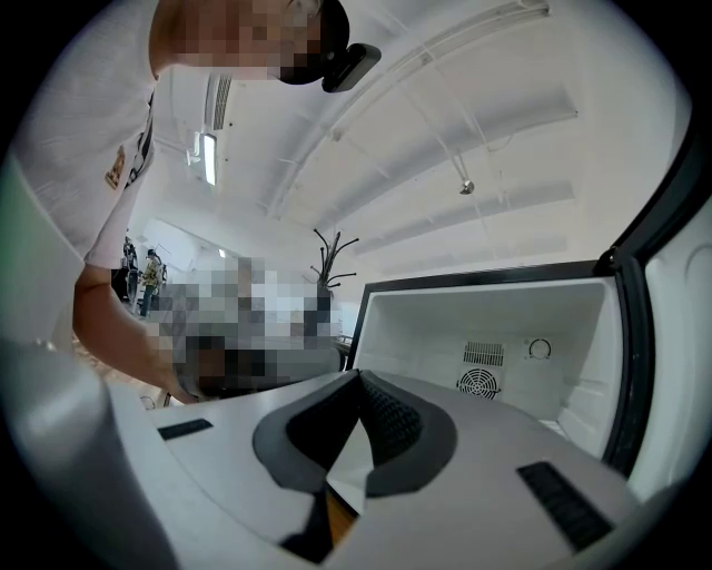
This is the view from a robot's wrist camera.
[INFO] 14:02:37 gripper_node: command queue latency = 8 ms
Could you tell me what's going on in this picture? A wide-angle camera above a grey gripper with dark padded jaws looks toward an empty, open small fridge, while a person in a white shirt stands at the left in a bright room with a white ceiling.
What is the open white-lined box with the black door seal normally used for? Keeping food and drinks cold
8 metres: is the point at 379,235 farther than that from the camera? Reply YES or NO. NO
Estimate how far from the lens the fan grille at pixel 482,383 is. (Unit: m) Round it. 0.3
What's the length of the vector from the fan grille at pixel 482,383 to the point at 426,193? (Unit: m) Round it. 3.4
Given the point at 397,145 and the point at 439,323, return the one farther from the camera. point at 397,145
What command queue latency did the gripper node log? 8 ms
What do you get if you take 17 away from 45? Taking 17 away from 45 leaves 28.
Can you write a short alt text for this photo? Fisheye view from a gripper beside an open mini fridge, with a person in a white shirt leaning over.
